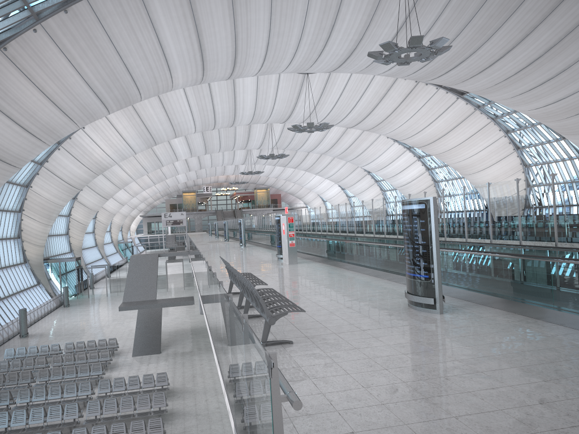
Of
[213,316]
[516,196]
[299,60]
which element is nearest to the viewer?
[213,316]

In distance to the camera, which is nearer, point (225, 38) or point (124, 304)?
point (124, 304)

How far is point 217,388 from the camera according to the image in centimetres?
2023

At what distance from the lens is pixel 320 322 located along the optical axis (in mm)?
7873

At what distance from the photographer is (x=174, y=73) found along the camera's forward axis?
29523 mm

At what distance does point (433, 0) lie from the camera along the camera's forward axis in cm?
2788

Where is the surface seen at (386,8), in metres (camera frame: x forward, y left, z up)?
(27.96, -5.41, 11.65)

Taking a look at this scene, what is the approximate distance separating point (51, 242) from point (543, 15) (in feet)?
162

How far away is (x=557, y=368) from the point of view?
5038 millimetres

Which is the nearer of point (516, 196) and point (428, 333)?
point (428, 333)

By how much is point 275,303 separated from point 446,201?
7.08 meters

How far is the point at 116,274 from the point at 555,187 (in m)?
47.7

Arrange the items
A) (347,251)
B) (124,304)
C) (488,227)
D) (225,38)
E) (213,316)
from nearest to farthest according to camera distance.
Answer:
1. (213,316)
2. (488,227)
3. (347,251)
4. (124,304)
5. (225,38)

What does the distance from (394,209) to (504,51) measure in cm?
2160

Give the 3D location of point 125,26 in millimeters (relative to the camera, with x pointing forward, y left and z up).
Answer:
(24631, 8069, 9374)

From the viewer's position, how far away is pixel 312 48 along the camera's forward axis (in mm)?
30753

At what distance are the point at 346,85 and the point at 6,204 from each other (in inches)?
1188

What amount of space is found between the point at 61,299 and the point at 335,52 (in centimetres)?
3367

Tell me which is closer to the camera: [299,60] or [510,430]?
[510,430]

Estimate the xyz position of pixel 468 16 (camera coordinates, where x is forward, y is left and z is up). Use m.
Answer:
(29.06, -10.37, 11.62)

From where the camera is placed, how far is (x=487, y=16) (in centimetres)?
2906

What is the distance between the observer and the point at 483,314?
7.80 m

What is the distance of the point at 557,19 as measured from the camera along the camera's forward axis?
2933 cm
